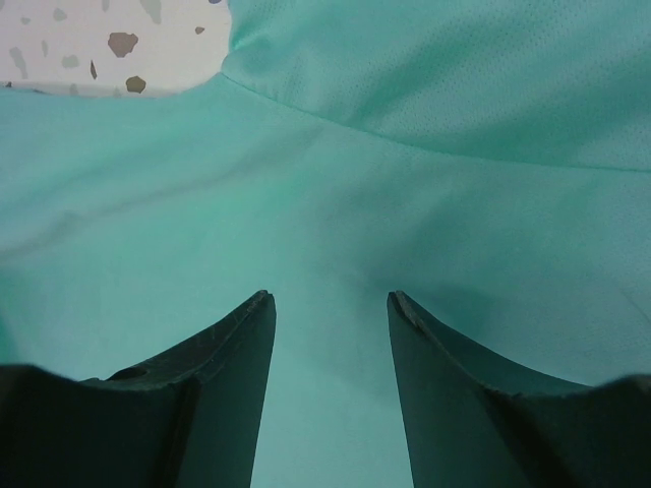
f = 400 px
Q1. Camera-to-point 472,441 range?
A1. 6.1 centimetres.

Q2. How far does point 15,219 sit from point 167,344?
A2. 15.2 centimetres.

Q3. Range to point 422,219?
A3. 16.2 centimetres.

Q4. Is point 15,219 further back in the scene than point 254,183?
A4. Yes.

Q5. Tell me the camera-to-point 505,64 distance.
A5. 13.5 centimetres.

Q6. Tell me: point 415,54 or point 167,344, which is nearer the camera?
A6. Point 415,54.

